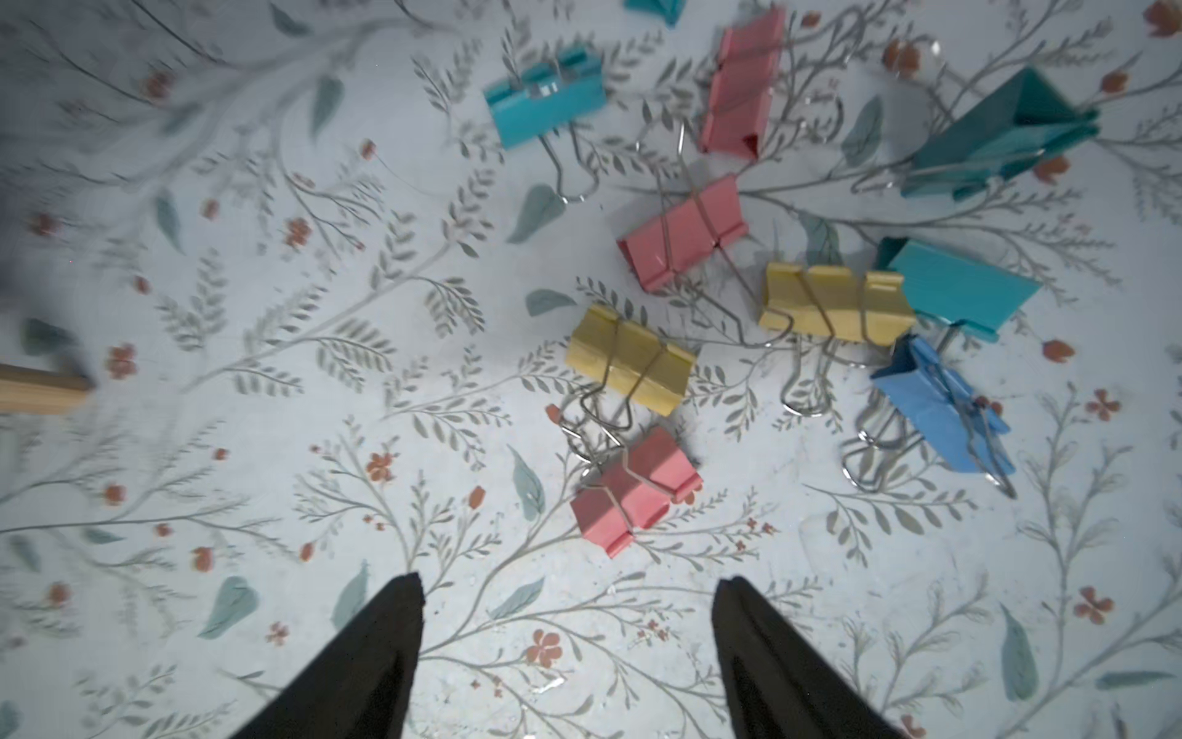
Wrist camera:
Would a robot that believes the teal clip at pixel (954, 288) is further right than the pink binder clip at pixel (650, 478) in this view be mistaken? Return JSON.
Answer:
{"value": "no"}
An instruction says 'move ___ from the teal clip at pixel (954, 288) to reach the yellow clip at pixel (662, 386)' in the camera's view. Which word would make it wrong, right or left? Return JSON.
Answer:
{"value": "right"}
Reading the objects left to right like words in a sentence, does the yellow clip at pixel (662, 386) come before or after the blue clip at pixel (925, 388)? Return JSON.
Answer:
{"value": "before"}
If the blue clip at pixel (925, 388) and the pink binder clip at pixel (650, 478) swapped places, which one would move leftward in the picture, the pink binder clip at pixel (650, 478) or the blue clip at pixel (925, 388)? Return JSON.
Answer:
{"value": "the blue clip"}
